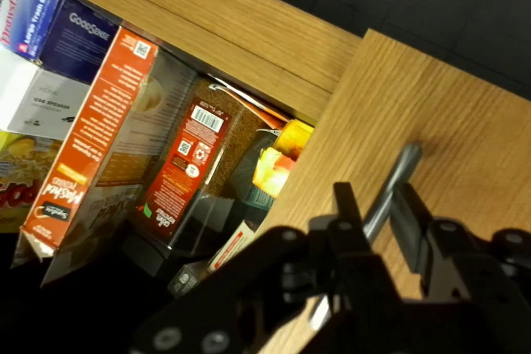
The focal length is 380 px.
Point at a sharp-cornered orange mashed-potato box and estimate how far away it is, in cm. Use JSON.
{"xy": [135, 101], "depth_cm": 34.7}
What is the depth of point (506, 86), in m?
0.467
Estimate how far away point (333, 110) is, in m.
0.201
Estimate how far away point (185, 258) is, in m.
0.411
